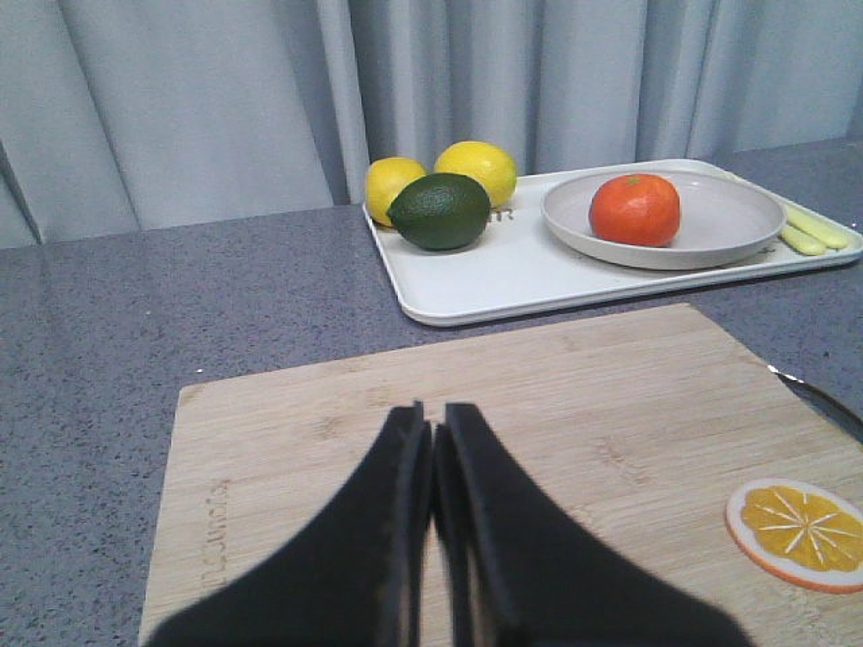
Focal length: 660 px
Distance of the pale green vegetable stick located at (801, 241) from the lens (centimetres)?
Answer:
about 54.1 cm
